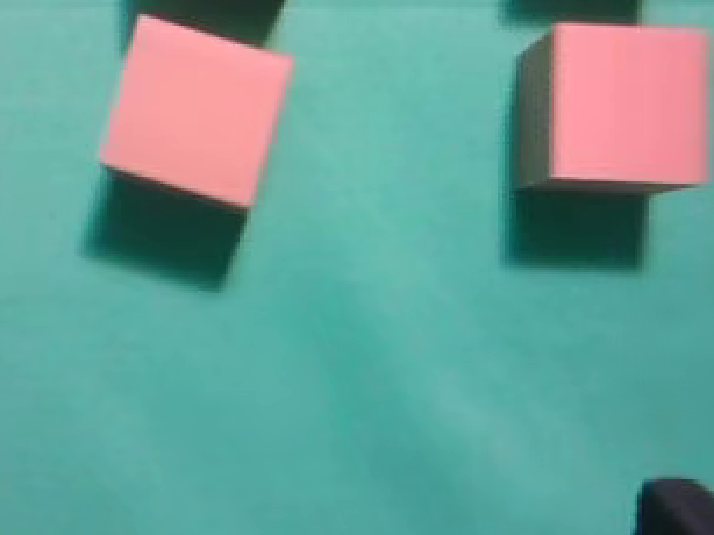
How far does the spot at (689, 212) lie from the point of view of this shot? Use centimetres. about 25.3cm
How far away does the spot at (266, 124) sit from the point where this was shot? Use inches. about 8.5in
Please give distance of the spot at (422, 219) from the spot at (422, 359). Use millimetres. about 30mm
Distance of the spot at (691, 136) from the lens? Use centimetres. about 22.4cm
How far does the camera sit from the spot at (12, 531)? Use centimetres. about 23.6cm
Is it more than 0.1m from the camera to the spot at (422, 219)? yes
